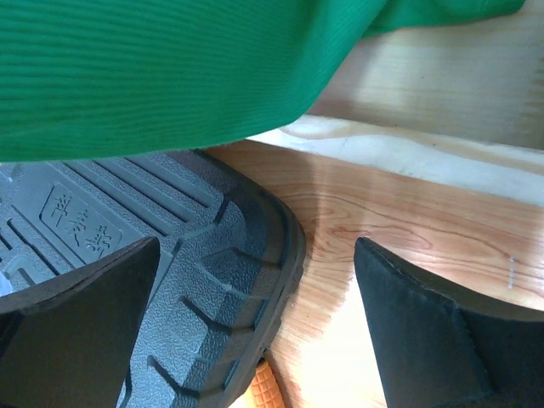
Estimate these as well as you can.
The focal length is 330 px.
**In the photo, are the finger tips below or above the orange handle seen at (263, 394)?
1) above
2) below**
1

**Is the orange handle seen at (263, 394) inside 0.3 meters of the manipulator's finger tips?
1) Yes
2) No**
1

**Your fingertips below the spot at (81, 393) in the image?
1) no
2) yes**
1

